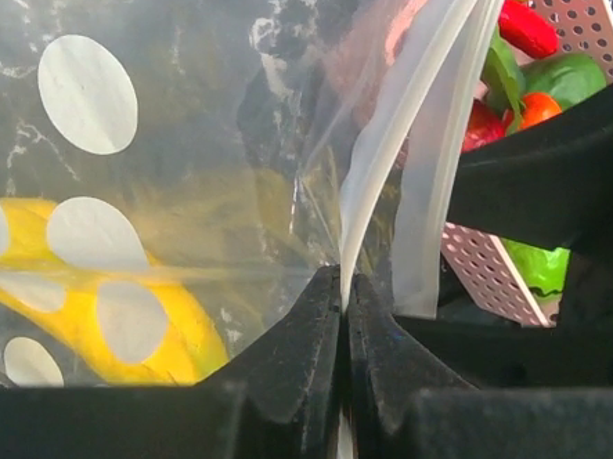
What is the distance between the camera and pixel (82, 418)? -> about 1.3 inches
For my depth test, please say which of pixel (597, 407) and pixel (548, 383) is the farther object. -> pixel (548, 383)
Which is farther away in this picture, pixel (356, 275) or pixel (475, 238)? -> pixel (475, 238)
Pixel (530, 237): more than 15 inches from the lens or not? -> no
How much distance separates the camera from pixel (504, 191)? -> about 7.6 inches
Say how far pixel (504, 191) is from pixel (356, 275). -> about 3.3 inches
